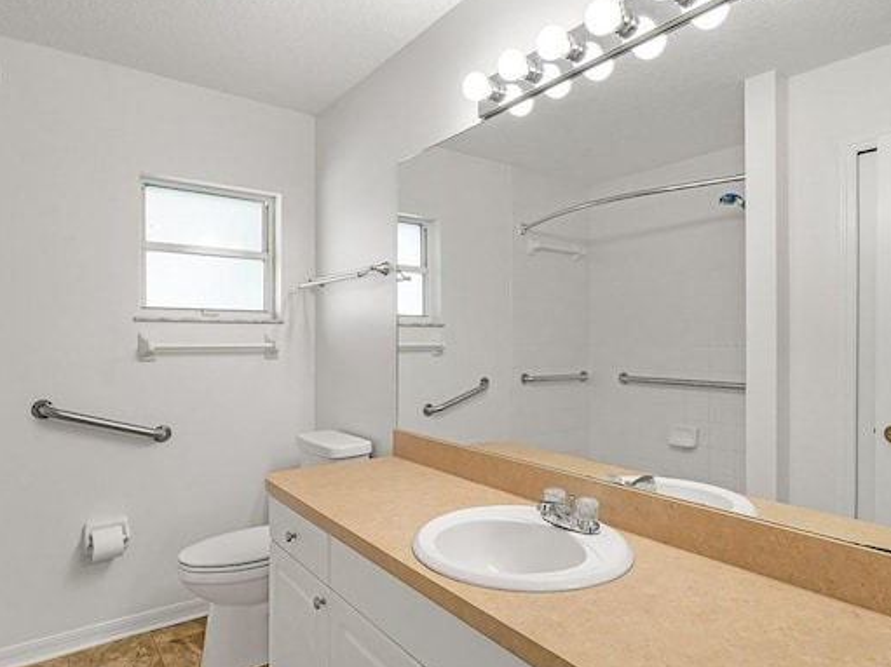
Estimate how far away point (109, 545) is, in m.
2.244
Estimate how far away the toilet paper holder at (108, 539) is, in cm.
227.5
